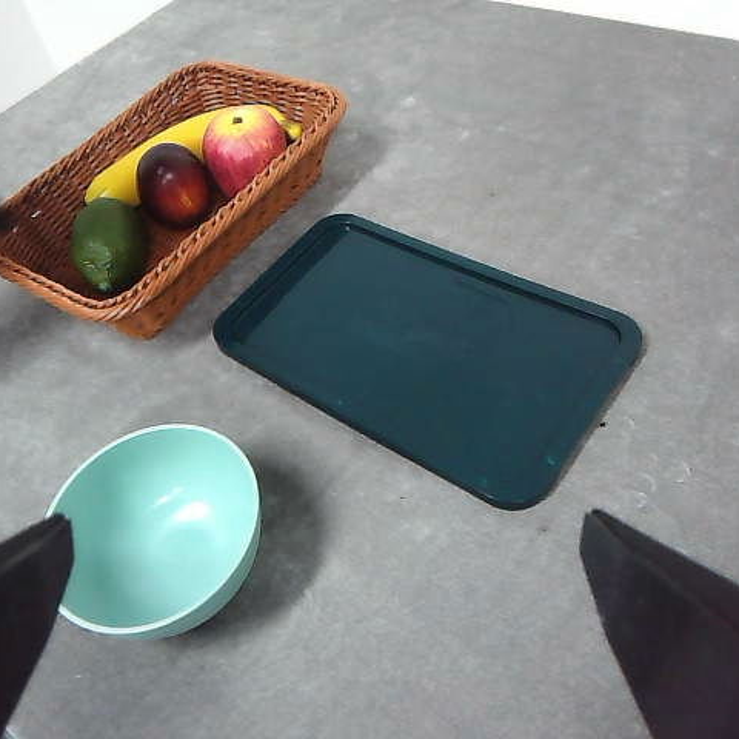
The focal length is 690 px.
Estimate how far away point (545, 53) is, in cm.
68.3
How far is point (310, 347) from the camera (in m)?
0.492
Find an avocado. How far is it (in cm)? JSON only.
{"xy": [110, 240], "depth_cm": 50.9}
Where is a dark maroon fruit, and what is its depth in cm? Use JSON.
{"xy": [173, 183], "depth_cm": 54.7}
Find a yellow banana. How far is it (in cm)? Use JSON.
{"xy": [131, 159], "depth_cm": 59.2}
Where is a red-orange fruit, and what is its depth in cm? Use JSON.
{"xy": [240, 147], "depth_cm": 54.6}
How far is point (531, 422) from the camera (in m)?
0.422
